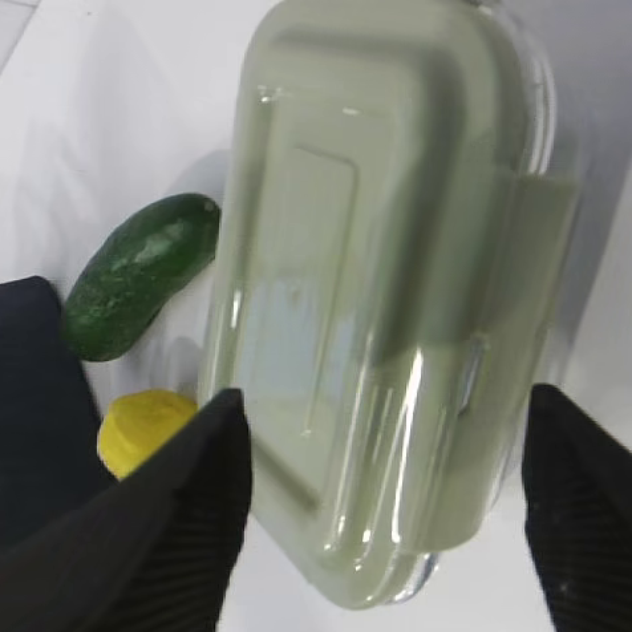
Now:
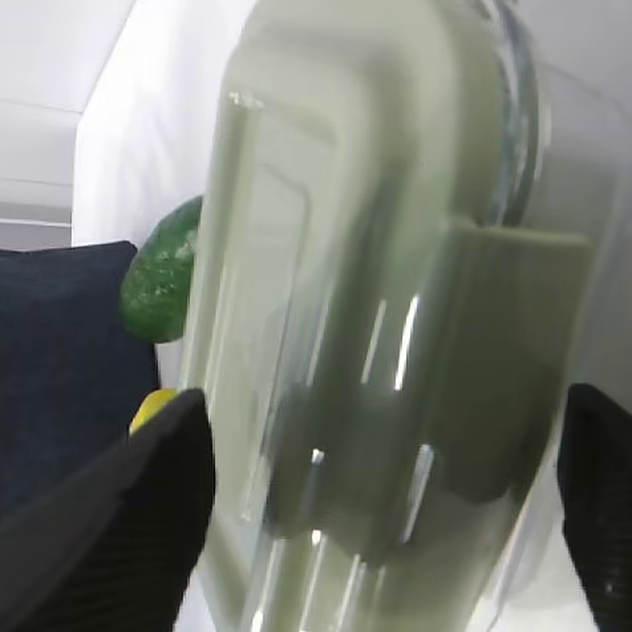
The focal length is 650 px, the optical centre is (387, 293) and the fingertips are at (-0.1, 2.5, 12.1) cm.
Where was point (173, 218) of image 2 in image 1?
[128, 227]
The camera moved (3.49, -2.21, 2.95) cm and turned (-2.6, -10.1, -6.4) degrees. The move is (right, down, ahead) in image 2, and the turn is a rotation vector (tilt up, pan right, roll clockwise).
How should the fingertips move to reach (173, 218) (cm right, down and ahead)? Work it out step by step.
Same point in image 1: (128, 227)
Lens distortion: small
Corrected for the turn = (128, 227) rotated by (2.6, 10.1, 6.4) degrees = (262, 180)
Parallax in x = 262 - 173 = 89 px
Pixels from centre = 262 - 387 = -125 px
Depth = (focal length * move right - pixels from centre * move ahead) / parallax = (650 * 3.49 - (-125) * 2.95) / 89 = (2268.5 - (-368.75)) / 89 = 2637.25 / 89 = 29.6 cm
Right of the camera = (x - centre x) * depth / focal length = (173 - 387) * 29.6 / 650 = -9.7 cm
Down from the camera = (y - centre y) * depth / focal length = (218 - 293) * 29.6 / 650 = -3.4 cm
From the fingertips = (right, down, depth) - fingertips = (-9.7, -3.4, 29.6) - (-0.1, 2.5, 12.1) = (-9.6, -5.9, 17.5) cm
Between the fingers? no
